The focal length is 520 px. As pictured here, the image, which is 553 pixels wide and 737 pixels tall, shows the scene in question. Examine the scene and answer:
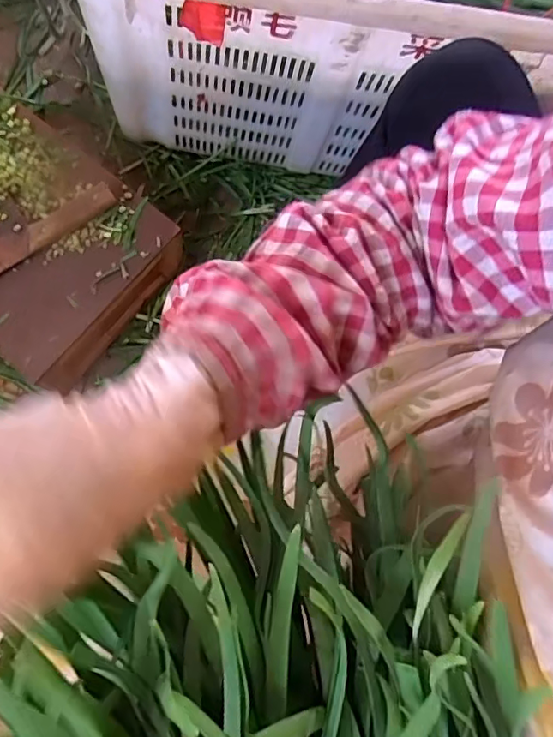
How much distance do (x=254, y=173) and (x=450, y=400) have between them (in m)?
0.547

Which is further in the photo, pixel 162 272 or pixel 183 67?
pixel 162 272

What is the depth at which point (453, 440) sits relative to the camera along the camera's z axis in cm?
35.4

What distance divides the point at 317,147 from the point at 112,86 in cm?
30.1

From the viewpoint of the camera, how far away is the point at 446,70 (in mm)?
414

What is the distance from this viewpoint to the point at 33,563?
0.489 feet

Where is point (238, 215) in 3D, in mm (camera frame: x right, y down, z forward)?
(-62, -247, 797)

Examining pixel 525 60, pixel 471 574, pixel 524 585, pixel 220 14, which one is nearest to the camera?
pixel 524 585

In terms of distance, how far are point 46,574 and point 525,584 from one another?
16.7cm

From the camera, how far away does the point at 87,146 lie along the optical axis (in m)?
0.743

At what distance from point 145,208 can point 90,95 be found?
0.997 ft

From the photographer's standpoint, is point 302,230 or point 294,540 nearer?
point 294,540

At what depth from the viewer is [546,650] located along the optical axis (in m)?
0.206

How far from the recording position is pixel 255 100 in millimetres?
632

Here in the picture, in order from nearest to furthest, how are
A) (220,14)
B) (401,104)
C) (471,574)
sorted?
(471,574), (401,104), (220,14)

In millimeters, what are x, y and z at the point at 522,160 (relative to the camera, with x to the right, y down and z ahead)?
(105, -91, 227)

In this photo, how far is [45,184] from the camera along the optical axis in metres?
0.610

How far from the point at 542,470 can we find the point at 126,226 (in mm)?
540

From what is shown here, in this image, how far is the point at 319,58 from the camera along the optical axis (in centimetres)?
55.1

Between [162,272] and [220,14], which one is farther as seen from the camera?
[162,272]

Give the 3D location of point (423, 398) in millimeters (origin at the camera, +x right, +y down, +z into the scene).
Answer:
(100, 17, 384)

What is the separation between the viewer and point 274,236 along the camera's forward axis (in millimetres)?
255

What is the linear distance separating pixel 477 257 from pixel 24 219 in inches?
21.98
